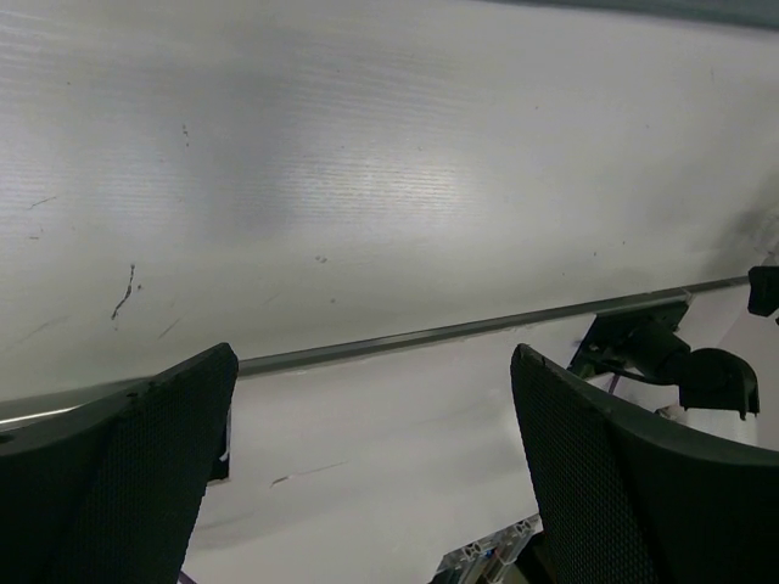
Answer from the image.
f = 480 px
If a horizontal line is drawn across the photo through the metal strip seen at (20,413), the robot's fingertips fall above it.
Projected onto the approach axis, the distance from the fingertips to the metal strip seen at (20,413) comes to 45 mm.
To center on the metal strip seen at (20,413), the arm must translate left.
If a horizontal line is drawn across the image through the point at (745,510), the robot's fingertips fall above it.
